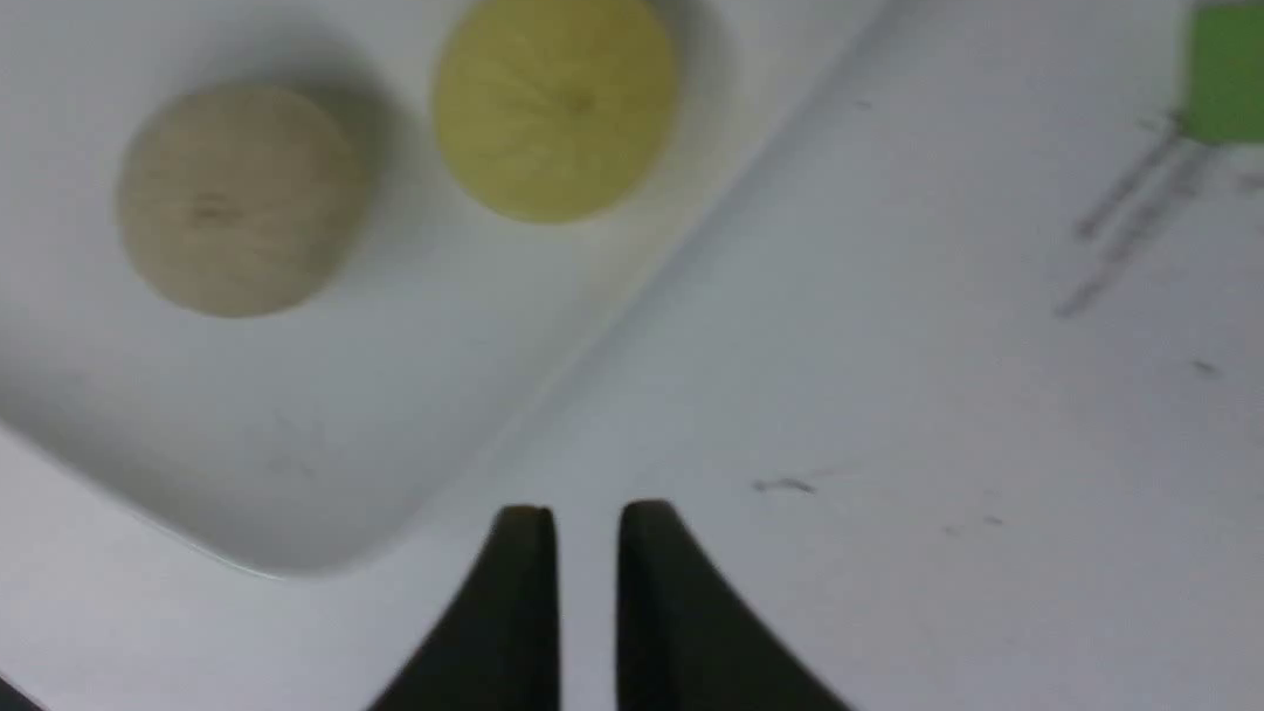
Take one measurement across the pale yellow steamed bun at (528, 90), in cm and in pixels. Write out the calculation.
Actual span: about 5.4 cm
Edge pixels: (436, 75), (674, 115)
Apparent span = sqrt((674 - 436)^2 + (115 - 75)^2) = 241 px
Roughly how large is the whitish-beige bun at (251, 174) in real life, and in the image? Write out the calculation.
Actual span: about 5.4 cm
Edge pixels: (185, 308), (294, 89)
Apparent span = sqrt((294 - 185)^2 + (308 - 89)^2) = 245 px
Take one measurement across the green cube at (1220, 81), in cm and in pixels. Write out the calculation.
Actual span: about 3.3 cm
Edge pixels: (1220, 5), (1220, 143)
Apparent span = 143 - 5 = 138 px
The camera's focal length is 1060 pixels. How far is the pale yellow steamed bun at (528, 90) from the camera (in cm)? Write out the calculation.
Depth = focal length * actual span / apparent span = 1060 * 5.4 / 241 = 23.8 cm
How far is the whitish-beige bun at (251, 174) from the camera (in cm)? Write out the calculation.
Depth = focal length * actual span / apparent span = 1060 * 5.4 / 245 = 23.4 cm
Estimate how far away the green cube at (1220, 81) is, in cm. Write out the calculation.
Depth = focal length * actual span / apparent span = 1060 * 3.3 / 138 = 25.3 cm
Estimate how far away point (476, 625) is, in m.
0.089
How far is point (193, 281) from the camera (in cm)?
22.7
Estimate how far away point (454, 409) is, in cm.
27.7
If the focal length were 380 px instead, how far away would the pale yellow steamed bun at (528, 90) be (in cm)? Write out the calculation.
Depth = focal length * actual span / apparent span = 380 * 5.4 / 241 = 8.5 cm
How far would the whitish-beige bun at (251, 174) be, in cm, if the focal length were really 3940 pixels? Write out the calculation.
Depth = focal length * actual span / apparent span = 3940 * 5.4 / 245 = 86.8 cm
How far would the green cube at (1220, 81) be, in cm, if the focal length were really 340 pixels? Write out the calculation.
Depth = focal length * actual span / apparent span = 340 * 3.3 / 138 = 8.1 cm
